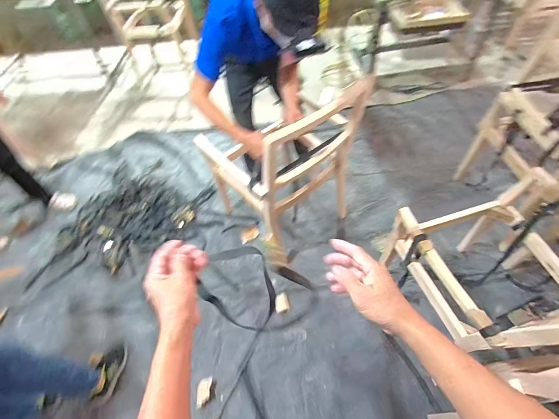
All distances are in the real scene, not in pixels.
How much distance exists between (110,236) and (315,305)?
1235 millimetres

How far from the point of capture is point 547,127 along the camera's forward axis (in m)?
1.20

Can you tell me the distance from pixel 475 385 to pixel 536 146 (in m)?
1.37

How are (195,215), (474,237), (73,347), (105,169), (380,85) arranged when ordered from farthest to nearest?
(380,85) > (105,169) > (195,215) > (474,237) > (73,347)

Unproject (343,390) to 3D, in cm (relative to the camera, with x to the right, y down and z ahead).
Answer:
(27.1, 76.5, 128.4)

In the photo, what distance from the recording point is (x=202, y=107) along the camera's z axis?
1104 millimetres

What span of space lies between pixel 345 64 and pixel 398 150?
0.97m

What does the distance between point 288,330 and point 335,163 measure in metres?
0.84

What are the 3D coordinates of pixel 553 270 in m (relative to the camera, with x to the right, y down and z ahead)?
(1.009, 0.226, 1.116)

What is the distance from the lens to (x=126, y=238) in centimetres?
176.8

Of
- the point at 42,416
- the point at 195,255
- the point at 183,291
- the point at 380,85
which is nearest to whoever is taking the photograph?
the point at 183,291

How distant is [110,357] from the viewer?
1372 mm

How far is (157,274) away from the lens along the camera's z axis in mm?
472

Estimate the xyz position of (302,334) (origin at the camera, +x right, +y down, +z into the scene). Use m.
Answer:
(0.108, 0.585, 1.422)

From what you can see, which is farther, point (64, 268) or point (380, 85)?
point (380, 85)

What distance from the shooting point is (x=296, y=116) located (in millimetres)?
1141

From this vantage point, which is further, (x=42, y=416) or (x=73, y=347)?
(x=73, y=347)

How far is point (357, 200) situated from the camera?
189.3 centimetres

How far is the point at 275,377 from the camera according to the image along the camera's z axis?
1333 mm

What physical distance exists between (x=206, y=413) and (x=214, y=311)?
0.41 m

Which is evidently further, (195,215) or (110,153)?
(110,153)

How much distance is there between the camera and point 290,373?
133.5 cm

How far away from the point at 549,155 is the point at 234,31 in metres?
1.28
